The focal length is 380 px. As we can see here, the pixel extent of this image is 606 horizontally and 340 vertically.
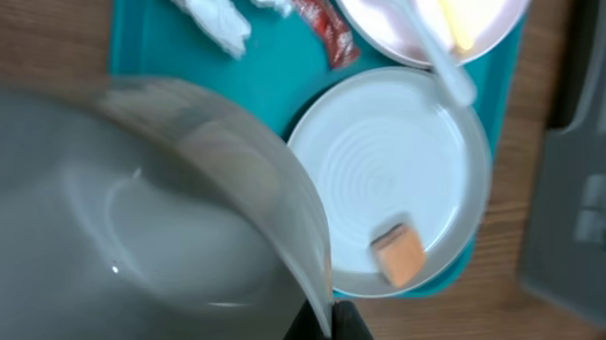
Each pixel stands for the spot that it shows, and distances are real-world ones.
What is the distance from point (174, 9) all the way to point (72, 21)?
6.3 cm

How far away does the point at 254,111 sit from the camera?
28.3 centimetres

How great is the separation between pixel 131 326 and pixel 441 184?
0.268 meters

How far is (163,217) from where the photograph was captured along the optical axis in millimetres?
144

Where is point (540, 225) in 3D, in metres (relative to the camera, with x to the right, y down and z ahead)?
(0.235, 0.055, 0.351)

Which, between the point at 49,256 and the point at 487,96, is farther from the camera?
the point at 487,96

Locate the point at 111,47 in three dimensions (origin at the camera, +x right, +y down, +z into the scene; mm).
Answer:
(-120, -77, 245)

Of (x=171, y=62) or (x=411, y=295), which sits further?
(x=411, y=295)

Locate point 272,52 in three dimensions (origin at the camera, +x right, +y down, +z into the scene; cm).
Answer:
(-2.1, -8.6, 27.8)

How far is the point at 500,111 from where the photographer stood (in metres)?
0.320

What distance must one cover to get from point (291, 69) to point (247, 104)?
4.2 cm

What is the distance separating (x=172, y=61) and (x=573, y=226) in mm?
360

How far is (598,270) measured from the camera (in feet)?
0.974

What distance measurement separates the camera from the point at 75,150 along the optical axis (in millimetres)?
126

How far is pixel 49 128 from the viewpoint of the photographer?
4.62 inches

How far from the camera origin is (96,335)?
0.455 ft

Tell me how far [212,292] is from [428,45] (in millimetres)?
232

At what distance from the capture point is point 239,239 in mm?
148

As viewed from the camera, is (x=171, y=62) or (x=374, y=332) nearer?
(x=171, y=62)

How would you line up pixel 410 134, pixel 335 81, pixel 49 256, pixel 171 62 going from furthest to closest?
pixel 410 134 > pixel 335 81 > pixel 171 62 > pixel 49 256

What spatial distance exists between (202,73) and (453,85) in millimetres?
186

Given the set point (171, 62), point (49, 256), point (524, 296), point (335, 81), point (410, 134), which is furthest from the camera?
point (524, 296)

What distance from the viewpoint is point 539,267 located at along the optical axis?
1.149 ft
